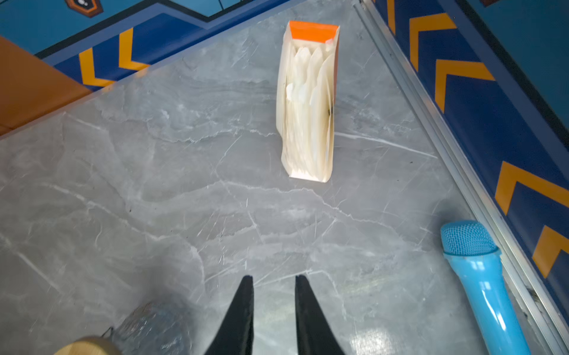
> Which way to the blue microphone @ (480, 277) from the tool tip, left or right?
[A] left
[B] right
B
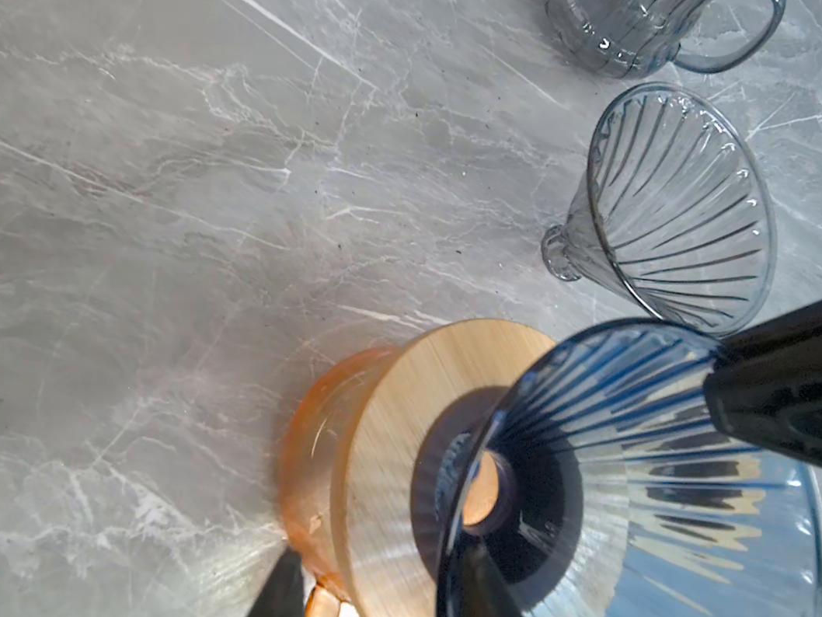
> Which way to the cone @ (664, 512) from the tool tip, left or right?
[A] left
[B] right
B
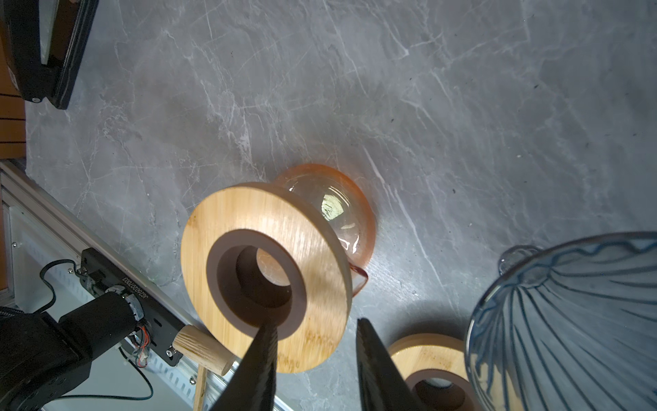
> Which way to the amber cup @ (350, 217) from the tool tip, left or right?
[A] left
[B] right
B
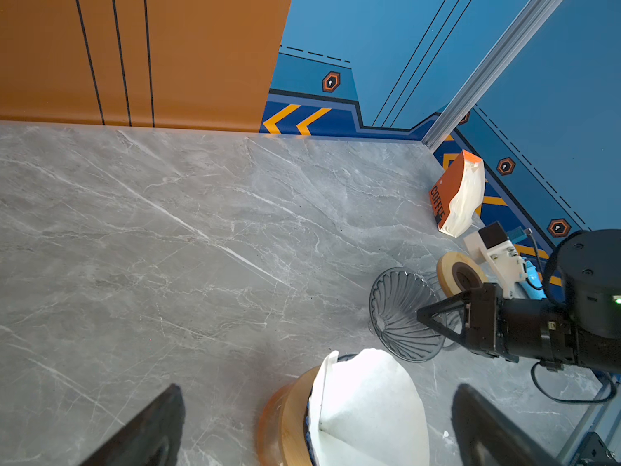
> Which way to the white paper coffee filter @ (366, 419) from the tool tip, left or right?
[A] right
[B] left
A
